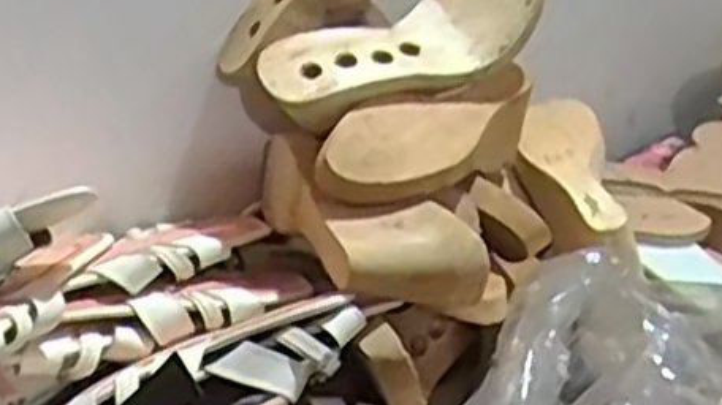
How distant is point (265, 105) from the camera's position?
29.90 inches

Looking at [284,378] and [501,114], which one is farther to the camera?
[501,114]

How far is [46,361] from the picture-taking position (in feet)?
2.202

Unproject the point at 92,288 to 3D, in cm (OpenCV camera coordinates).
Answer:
(-18.4, 5.9, 70.9)

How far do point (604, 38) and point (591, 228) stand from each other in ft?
1.148

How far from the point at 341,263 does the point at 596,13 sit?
541 mm

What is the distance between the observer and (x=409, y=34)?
77.5 centimetres

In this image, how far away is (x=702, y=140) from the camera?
1077mm

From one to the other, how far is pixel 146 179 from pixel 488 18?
29.2cm

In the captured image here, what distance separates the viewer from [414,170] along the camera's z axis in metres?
0.723

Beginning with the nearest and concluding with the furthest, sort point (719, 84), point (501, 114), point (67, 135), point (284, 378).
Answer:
point (284, 378)
point (67, 135)
point (501, 114)
point (719, 84)

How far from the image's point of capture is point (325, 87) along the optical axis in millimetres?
716

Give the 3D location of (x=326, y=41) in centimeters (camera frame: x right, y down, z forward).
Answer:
(-2.5, -11.6, 74.8)

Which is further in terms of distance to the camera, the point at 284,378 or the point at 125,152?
the point at 125,152

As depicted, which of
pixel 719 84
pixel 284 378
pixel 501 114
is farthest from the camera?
pixel 719 84

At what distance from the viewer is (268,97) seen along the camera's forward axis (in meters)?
0.734

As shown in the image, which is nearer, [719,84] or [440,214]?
[440,214]

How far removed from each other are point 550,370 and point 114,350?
0.944ft

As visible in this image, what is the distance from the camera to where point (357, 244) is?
0.682 metres

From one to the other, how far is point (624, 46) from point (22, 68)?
61.7 centimetres

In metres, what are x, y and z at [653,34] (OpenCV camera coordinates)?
(0.288, -0.166, 1.023)

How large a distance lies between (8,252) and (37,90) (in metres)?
0.148

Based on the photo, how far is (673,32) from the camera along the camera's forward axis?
39.00 inches
